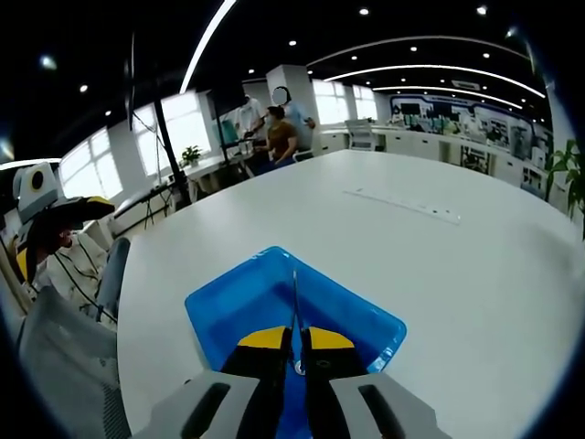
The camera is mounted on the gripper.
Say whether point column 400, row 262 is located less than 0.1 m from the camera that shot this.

no

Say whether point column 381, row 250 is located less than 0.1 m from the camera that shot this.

no

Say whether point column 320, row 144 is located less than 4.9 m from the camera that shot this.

yes

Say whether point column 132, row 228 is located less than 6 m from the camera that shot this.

yes

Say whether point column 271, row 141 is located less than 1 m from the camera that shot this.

no

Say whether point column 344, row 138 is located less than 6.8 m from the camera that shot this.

yes

